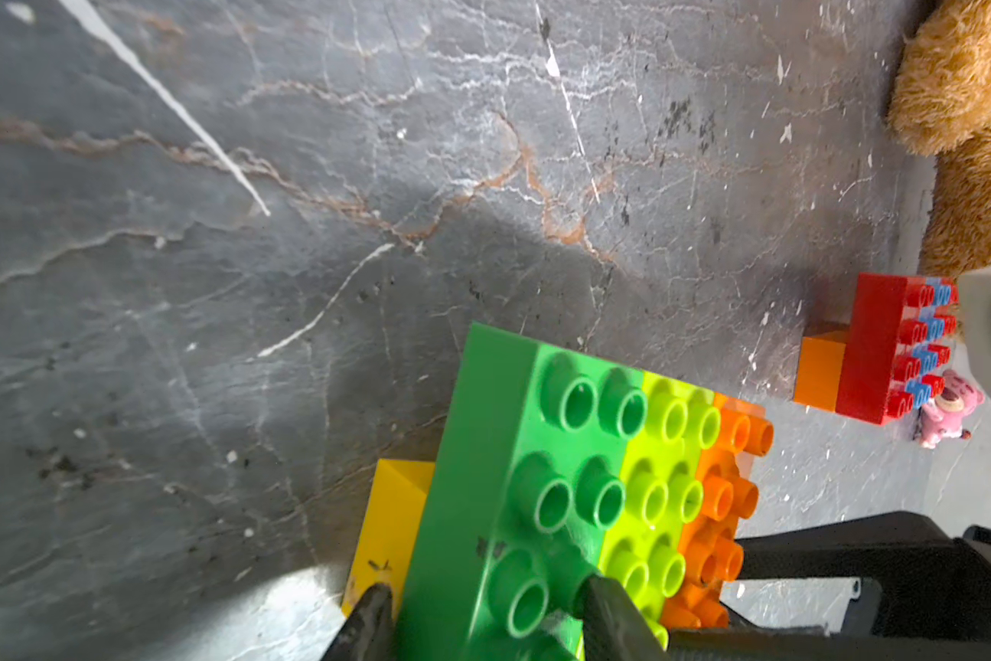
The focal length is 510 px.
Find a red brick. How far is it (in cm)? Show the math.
Location: (873, 351)
Opposite edges: (884, 423), (912, 277)
Apparent span = √((912 − 884)² + (423 − 277)²) = 149 px
True span ≈ 6.2 cm
Distance from the camera = focal length × true span ÷ apparent span = 510 × 6.2 ÷ 149 = 21.2 cm
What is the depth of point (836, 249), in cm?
27.2
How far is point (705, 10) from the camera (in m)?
0.164
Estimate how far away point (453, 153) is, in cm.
11.2
